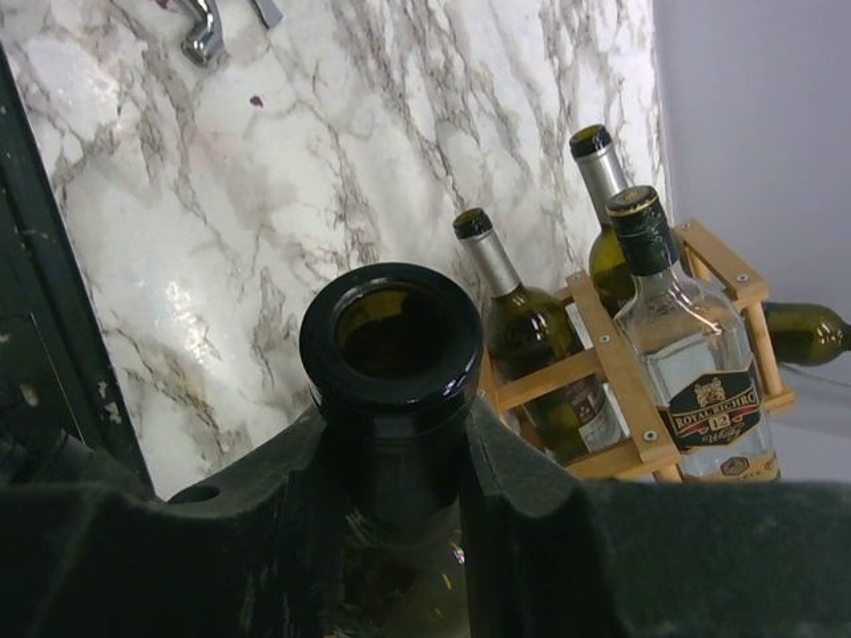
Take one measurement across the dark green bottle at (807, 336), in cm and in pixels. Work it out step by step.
Real span ≈ 7.1 cm
Opposite edges: (807, 303), (807, 364)
Span in pixels = 364 − 303 = 61 px
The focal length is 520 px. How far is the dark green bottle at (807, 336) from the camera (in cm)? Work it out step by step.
Depth = focal length × real span / span in pixels = 520 × 7.1 / 61 = 60.5 cm
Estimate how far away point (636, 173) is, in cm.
68.4
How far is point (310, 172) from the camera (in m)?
0.407
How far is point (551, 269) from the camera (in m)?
0.592
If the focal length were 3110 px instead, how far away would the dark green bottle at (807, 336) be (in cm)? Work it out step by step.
Depth = focal length × real span / span in pixels = 3110 × 7.1 / 61 = 362.0 cm
